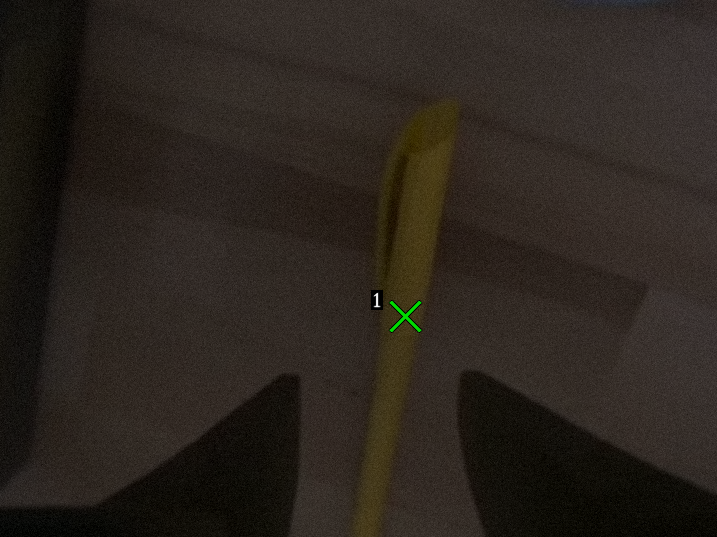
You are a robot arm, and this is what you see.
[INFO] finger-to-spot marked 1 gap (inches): 1.8
